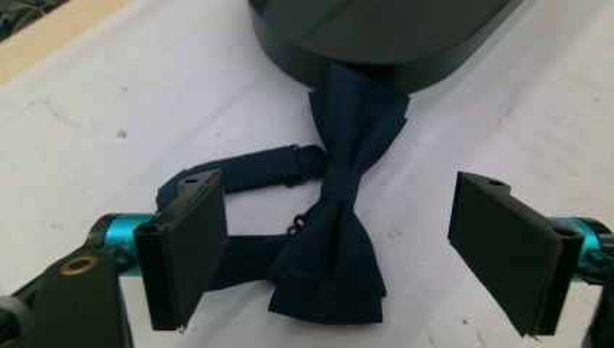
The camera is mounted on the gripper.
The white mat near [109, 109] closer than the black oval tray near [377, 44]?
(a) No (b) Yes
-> (a)
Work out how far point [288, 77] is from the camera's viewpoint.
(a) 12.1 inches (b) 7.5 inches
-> (b)
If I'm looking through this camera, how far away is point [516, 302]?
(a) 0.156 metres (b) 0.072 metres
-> (b)
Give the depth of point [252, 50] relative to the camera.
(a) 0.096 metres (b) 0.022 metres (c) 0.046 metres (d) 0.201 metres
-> (d)
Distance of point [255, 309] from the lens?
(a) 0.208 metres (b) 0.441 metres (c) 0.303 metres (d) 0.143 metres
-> (d)
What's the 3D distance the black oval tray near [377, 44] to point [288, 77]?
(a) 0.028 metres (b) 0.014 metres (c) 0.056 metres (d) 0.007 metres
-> (c)
